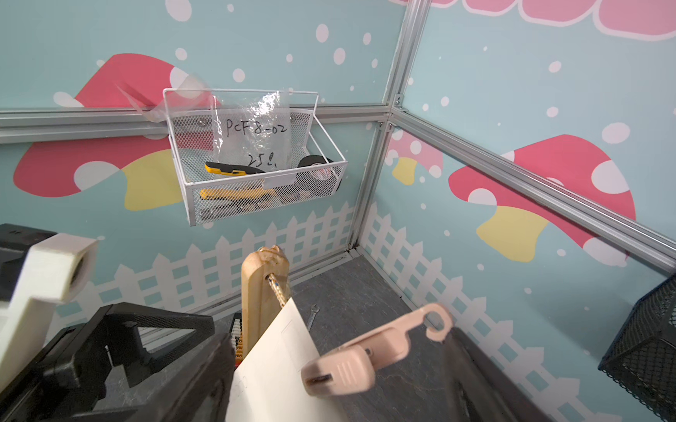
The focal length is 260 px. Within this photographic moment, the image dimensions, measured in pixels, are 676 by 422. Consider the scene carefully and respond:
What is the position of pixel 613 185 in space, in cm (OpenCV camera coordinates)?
(40.9, -3.6, 38.9)

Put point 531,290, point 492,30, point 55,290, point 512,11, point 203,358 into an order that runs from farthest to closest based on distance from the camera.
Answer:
point 531,290 > point 492,30 > point 512,11 > point 55,290 > point 203,358

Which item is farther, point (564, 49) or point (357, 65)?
point (357, 65)

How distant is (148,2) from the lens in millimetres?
319

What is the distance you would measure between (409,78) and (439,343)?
23.84 inches

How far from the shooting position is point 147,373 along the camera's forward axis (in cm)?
22.3

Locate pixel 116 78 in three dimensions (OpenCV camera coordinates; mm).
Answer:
(-296, -165, 339)

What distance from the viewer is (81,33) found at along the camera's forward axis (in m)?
0.300

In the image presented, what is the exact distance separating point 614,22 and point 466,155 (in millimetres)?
248

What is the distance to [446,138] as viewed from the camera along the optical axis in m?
0.543

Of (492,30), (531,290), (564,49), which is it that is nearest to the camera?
(564,49)

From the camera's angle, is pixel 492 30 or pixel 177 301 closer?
pixel 492 30

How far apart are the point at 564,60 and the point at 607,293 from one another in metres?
0.350

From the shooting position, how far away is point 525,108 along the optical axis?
1.483 ft

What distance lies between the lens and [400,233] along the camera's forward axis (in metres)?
0.739

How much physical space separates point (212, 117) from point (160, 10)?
0.433 feet

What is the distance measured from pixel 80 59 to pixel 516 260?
0.748 m

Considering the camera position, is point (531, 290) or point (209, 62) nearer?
point (209, 62)

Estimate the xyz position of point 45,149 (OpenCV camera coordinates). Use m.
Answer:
(-0.385, -0.075, 0.334)

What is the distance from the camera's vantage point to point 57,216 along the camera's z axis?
1.247ft

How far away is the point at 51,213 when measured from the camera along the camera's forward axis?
37.3 centimetres

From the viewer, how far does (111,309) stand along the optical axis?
212mm

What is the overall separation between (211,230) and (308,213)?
247mm
